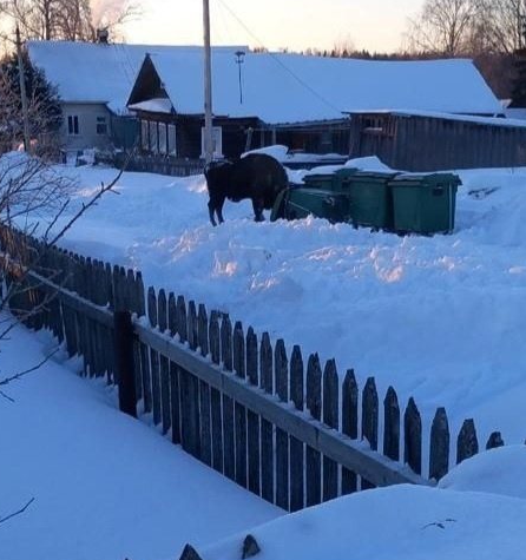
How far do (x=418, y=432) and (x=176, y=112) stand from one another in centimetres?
3640

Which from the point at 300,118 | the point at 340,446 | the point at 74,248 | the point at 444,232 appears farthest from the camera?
the point at 300,118

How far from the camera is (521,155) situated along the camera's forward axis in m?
29.2

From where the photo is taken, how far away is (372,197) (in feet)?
54.6

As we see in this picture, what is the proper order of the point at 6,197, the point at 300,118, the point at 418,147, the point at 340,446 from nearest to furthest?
the point at 340,446 < the point at 6,197 < the point at 418,147 < the point at 300,118

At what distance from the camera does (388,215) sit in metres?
16.4

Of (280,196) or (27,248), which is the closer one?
(27,248)

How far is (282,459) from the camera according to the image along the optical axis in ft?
17.8

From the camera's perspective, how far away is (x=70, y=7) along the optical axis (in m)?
65.9

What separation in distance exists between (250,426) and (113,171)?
1100 inches

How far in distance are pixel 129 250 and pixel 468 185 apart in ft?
27.6

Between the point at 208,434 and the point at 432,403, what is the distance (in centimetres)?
145

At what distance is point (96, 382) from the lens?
321 inches

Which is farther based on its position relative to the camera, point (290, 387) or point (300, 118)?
point (300, 118)

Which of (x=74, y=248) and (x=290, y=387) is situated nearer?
(x=290, y=387)

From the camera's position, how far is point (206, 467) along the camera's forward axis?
6.23m

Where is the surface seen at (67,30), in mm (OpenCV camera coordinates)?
(-13335, -17041, 67042)

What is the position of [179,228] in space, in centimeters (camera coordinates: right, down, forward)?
(-150, -93, 1758)

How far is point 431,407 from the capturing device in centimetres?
597

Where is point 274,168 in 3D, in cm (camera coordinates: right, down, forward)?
(19, -191, 1664)

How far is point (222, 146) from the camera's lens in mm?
39239

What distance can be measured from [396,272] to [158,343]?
9.02ft

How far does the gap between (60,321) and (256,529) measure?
21.7ft
